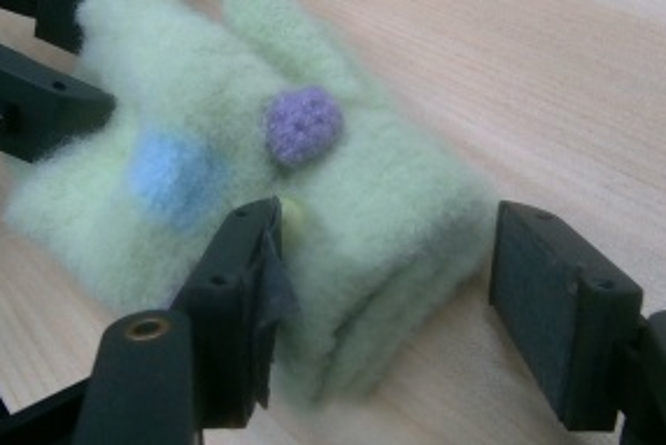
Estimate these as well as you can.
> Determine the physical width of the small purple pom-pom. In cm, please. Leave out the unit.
1.5
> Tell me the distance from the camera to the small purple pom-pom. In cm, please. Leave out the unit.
9.5
